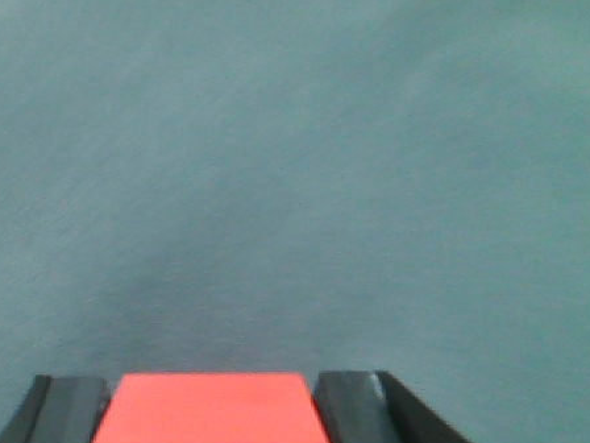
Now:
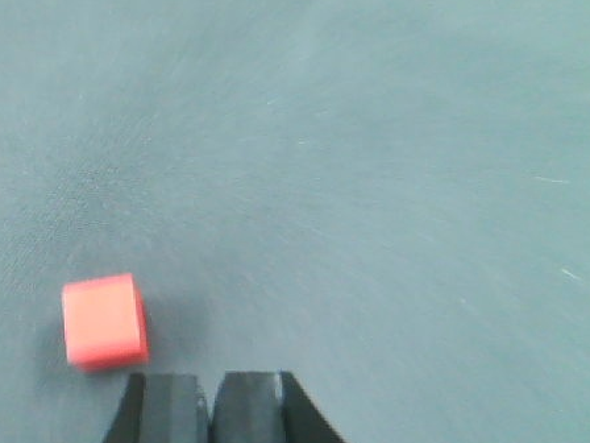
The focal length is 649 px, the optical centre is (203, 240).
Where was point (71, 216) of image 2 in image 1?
[213, 178]
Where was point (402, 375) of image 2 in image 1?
[523, 367]
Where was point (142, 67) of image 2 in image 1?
[293, 62]
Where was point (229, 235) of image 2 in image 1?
[360, 215]
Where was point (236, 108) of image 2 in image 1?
[377, 107]
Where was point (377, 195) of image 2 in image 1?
[510, 201]
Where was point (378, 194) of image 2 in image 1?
[511, 200]
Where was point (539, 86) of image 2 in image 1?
out of view
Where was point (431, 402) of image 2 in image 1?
[551, 398]
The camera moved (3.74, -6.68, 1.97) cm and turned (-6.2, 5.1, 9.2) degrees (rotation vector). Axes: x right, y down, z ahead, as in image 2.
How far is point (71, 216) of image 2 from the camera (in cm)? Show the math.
Match in image 1: (213, 178)
Lens distortion: small
With the camera's turn undone = (213, 178) rotated by (6.2, -5.1, -9.2) degrees = (139, 110)
Parallax in y = 110 - 216 = -106 px
Pixels from centre = 110 - 240 = -130 px
Depth = (focal length × move down - pixels from centre × move ahead) / parallax = (649 × (-6.68) - (-130) × 1.97) / (-106) = (-4335.32 - (-256.1)) / (-106) = -4079.22 / (-106) = 38.5 cm
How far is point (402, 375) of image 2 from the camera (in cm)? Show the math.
Match in image 1: (523, 367)
Lens distortion: small
With the camera's turn undone = (523, 367) rotated by (6.2, -5.1, -9.2) degrees = (461, 247)
Parallax in y = 247 - 375 = -128 px
Pixels from centre = 247 - 240 = 7 px
Depth = (focal length × move down - pixels from centre × move ahead) / parallax = (649 × (-6.68) - 7 × 1.97) / (-128) = (-4335.32 - 13.79) / (-128) = -4349.11 / (-128) = 34.0 cm
